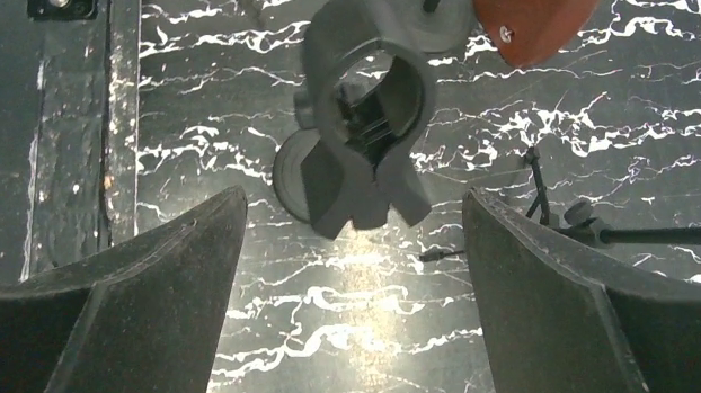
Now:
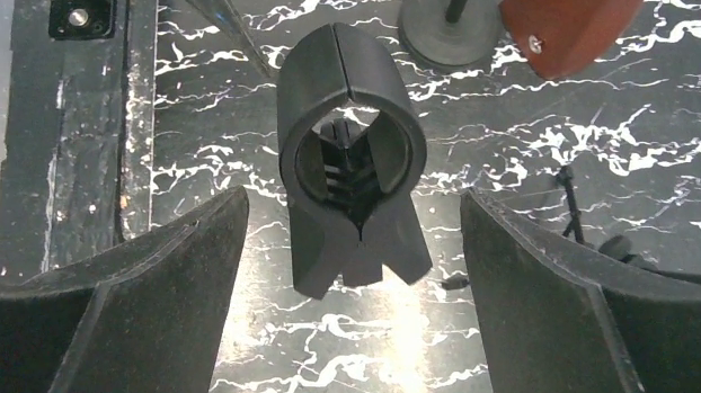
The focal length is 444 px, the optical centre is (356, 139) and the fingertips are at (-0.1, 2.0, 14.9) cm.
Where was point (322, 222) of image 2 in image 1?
[343, 161]
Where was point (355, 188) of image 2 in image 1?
[366, 138]
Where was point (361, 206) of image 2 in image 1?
[374, 151]
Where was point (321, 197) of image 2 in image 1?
[343, 139]
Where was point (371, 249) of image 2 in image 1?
[382, 189]
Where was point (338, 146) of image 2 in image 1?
[348, 104]
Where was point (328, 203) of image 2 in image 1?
[348, 145]
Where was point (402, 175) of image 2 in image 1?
[414, 119]
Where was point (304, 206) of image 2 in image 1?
[330, 144]
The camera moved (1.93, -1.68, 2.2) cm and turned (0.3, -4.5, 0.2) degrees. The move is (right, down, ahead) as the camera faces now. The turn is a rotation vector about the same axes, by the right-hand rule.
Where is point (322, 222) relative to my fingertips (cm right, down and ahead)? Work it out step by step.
Same point in image 1: (343, 161)
Lens distortion: small
With the camera's turn undone = (343, 161) rotated by (-0.3, 4.5, -0.2) degrees = (378, 163)
Shift in y = 163 - 222 = -59 px
Pixels from centre = 163 - 139 = 24 px
Depth = (focal length × move down - pixels from centre × move ahead) / shift = (444 × (-1.68) - 24 × 2.2) / (-59) = (-745.92 - 52.8) / (-59) = -798.72 / (-59) = 13.5 cm
Right of the camera = (x - centre x) × depth / focal length = (322 - 356) × 13.5 / 444 = -1.0 cm
Down from the camera = (y - centre y) × depth / focal length = (222 - 139) × 13.5 / 444 = 2.5 cm
Offset = (right, down, depth) - fingertips = (-1.0, 2.5, 13.5) - (-0.1, 2.0, 14.9) = (-0.9, 0.5, -1.4) cm
If I closed now, would that point be between the fingertips? yes
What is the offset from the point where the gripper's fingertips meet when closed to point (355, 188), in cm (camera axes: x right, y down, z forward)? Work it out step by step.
Same point in image 1: (366, 138)
Lens distortion: small
With the camera's turn undone = (366, 138) rotated by (-0.3, 4.5, -0.2) degrees = (401, 140)
Shift in y = 140 - 188 = -48 px
Pixels from centre = 140 - 139 = 1 px
Depth = (focal length × move down - pixels from centre × move ahead) / shift = (444 × (-1.68) - 1 × 2.2) / (-48) = (-745.92 - 2.2) / (-48) = -748.12 / (-48) = 15.6 cm
Right of the camera = (x - centre x) × depth / focal length = (355 - 356) × 15.6 / 444 = 0.0 cm
Down from the camera = (y - centre y) × depth / focal length = (188 - 139) × 15.6 / 444 = 1.7 cm
Offset = (right, down, depth) - fingertips = (0.0, 1.7, 15.6) - (-0.1, 2.0, 14.9) = (0.1, -0.3, 0.7) cm
If I closed now, would that point be between the fingertips? maybe
